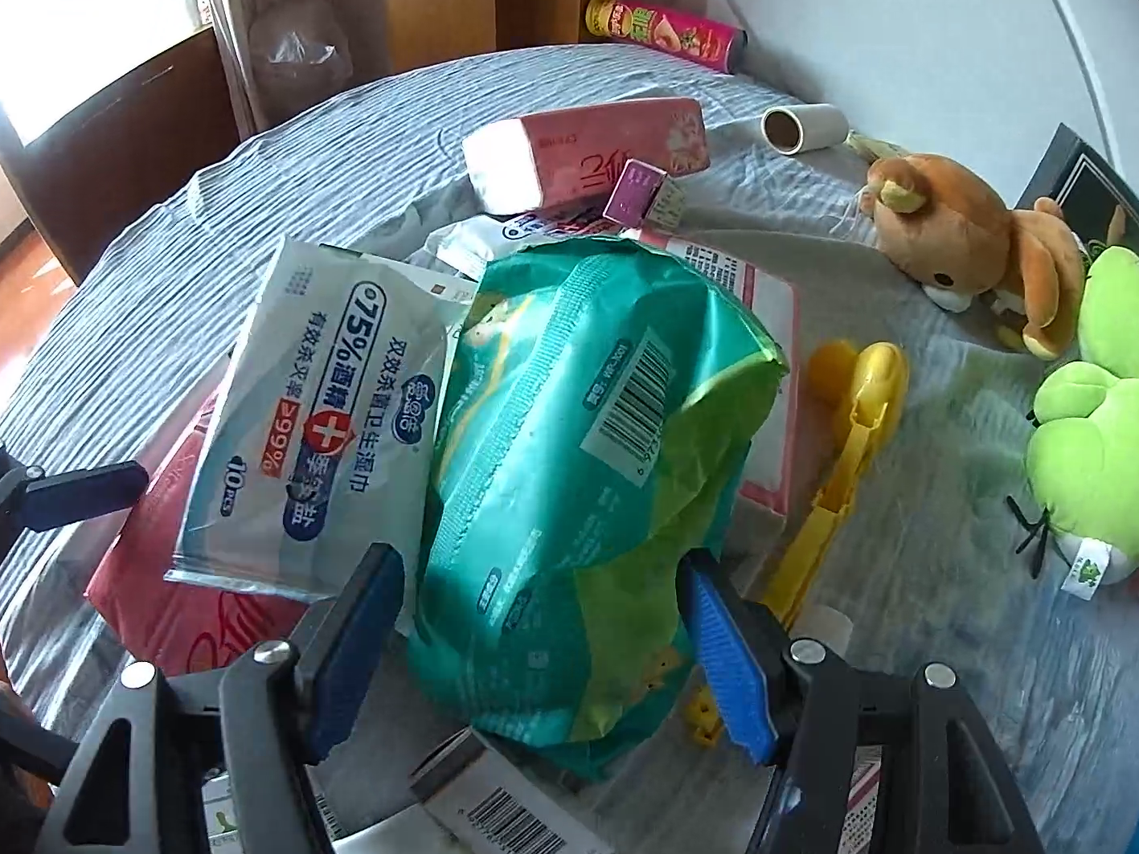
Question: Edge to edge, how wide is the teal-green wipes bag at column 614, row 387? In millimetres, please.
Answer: 79

